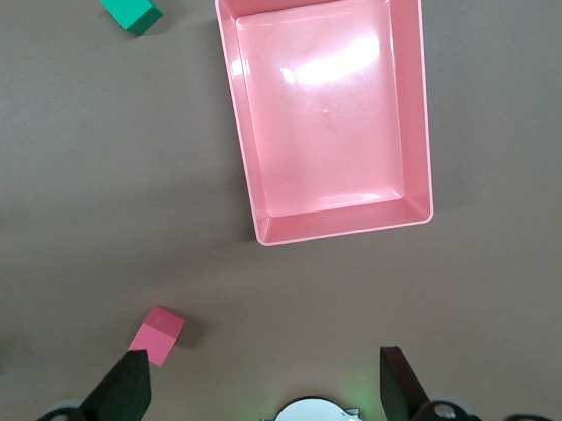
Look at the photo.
Input: Depth ordering question: the point at x=169, y=252 in front of the point at x=387, y=17 relative to the camera? Answer in JSON.
Output: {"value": false}
Input: Depth to the point at x=268, y=249, please. Use mm. A rough figure will do. Answer in JSON.
Output: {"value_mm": 642}
Input: Depth estimate for the point at x=367, y=193, please. Use mm. A rough figure will do. Answer in JSON.
Output: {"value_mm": 612}
Input: What's the additional depth of the point at x=281, y=353 compared with the point at x=273, y=17, in mm? A rough figure will do. Answer in JSON.
Output: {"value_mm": 149}
Input: Report the depth value at the point at x=436, y=2. Use mm. A rough figure will do. Answer in JSON.
Output: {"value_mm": 536}
Input: Estimate the distance that separates the point at x=169, y=252 and the point at x=273, y=17. Use mm. A rough figure will do. Answer in JSON.
Output: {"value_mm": 394}
Input: how far between the point at x=281, y=353 and the point at x=268, y=249
Use mm. A rough figure will do. Answer in JSON.
Output: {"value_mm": 200}
